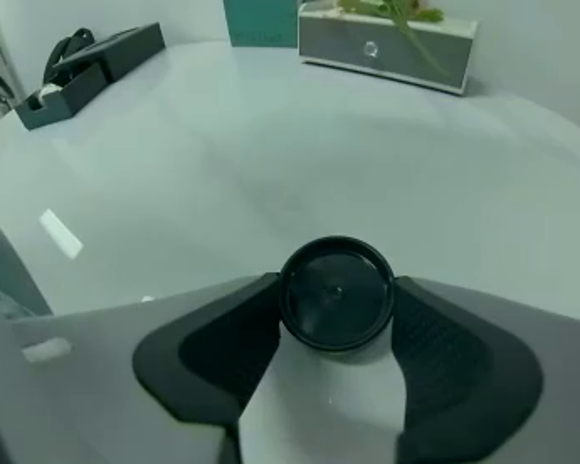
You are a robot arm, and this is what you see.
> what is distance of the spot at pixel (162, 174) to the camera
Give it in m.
0.218 meters
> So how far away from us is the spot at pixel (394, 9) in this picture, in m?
0.197 meters
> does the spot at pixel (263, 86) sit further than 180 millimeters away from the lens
yep
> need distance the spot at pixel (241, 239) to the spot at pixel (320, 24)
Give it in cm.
29.3 centimeters
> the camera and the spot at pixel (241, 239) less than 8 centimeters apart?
nope
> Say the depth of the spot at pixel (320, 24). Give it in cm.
25.6 centimeters
